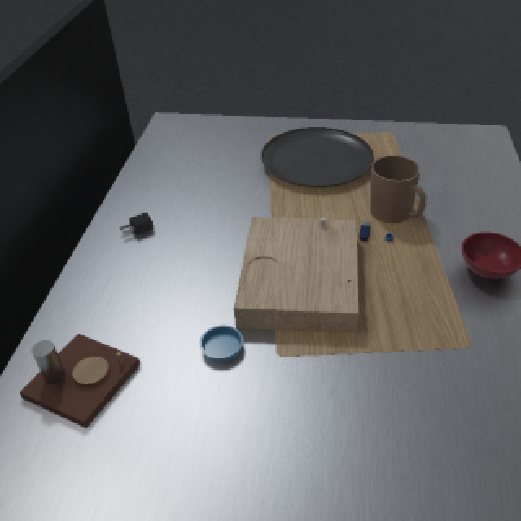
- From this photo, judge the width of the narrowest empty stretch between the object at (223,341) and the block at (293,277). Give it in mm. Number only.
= 10
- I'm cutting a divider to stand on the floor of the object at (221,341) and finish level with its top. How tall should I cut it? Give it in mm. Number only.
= 10
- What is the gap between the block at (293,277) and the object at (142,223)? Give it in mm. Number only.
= 159
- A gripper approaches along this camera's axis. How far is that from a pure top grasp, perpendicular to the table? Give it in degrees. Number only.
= 49
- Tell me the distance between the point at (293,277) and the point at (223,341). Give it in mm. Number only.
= 128
